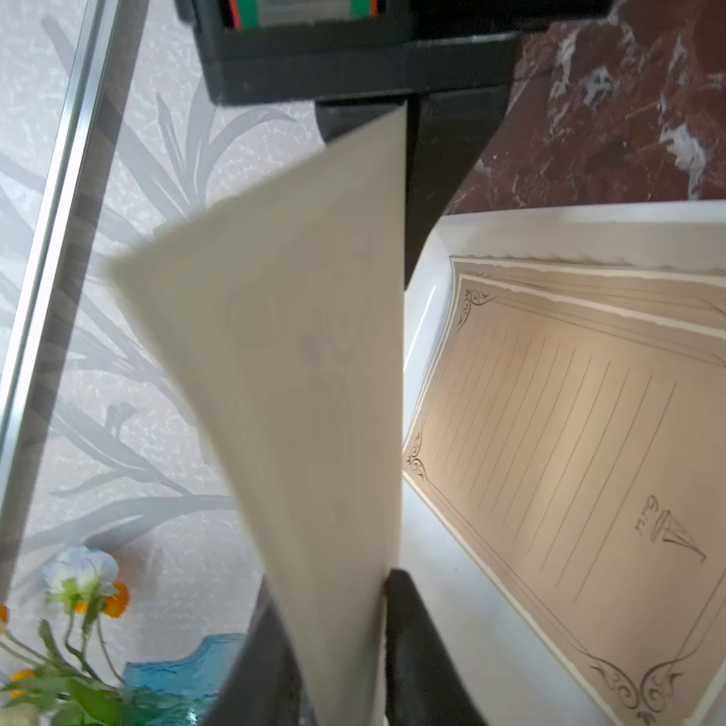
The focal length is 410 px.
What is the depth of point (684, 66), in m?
0.245
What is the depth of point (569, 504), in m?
0.244
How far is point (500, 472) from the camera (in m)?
0.294
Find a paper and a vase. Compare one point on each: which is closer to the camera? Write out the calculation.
Paper: at (633, 455), depth ≈ 21.9 cm
Vase: at (170, 689), depth ≈ 42.4 cm
Comparison: 21.9 < 42.4
Answer: paper
